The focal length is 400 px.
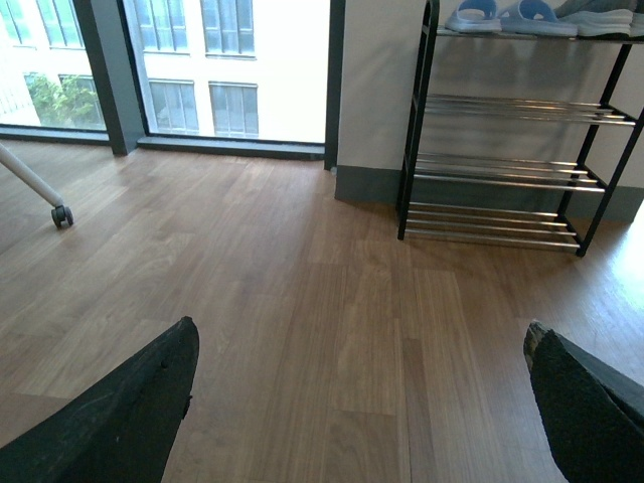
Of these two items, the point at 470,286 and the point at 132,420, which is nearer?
the point at 132,420

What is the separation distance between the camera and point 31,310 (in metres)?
0.864

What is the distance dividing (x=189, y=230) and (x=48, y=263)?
0.358 metres

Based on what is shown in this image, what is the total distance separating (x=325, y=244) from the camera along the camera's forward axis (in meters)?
1.097

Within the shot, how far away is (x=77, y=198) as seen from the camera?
1348 mm

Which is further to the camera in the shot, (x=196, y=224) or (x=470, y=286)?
(x=196, y=224)

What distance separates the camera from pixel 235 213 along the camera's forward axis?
124.8cm

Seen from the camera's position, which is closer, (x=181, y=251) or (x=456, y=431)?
(x=456, y=431)

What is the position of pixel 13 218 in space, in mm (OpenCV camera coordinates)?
(-946, -84, 1220)

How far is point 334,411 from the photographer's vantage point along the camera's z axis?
666 mm

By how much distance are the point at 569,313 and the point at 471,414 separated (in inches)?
14.72

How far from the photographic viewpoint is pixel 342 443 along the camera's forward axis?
0.620 meters

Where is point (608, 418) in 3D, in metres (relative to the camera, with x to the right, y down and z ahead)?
(0.052, 0.031, 0.072)

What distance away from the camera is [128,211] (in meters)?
1.262

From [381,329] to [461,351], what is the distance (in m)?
0.158

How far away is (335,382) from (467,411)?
0.226m

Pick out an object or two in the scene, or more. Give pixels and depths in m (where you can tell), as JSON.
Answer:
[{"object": "grey shoe", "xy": [604, 16]}, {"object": "rack", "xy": [503, 151]}, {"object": "small caster", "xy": [60, 213], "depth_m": 1.175}]

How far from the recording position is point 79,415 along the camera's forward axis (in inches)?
2.61
